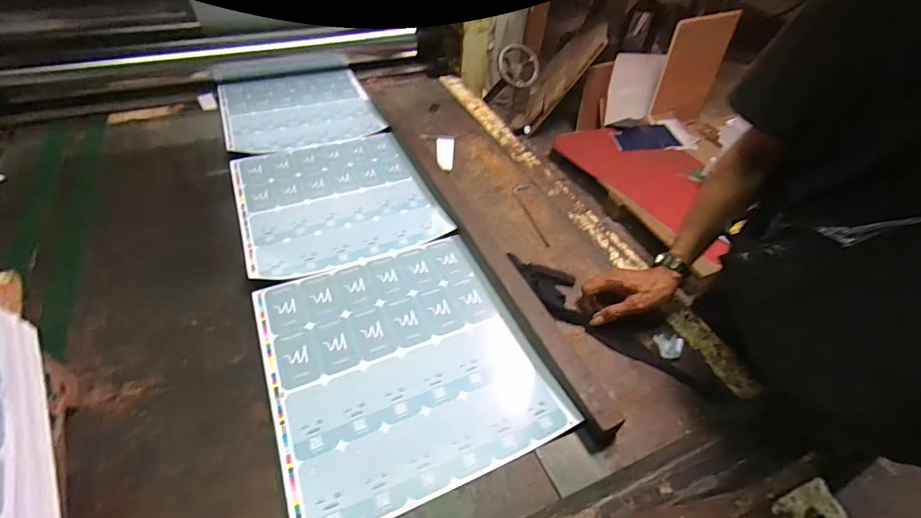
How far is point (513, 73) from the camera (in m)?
1.236
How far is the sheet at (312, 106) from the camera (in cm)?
110.7
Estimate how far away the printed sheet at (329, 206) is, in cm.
86.4
